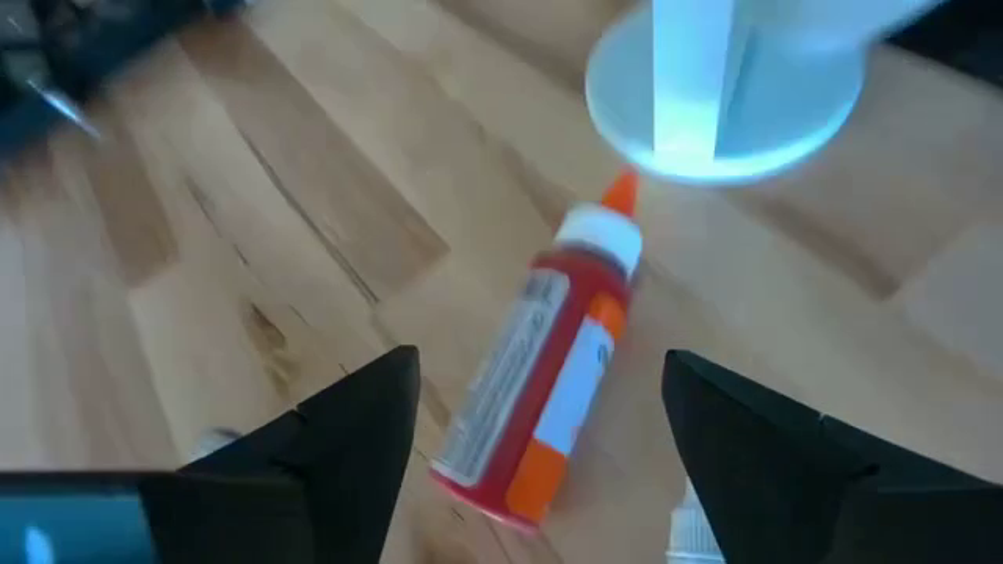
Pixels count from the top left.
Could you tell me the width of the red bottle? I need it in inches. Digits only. 1.2
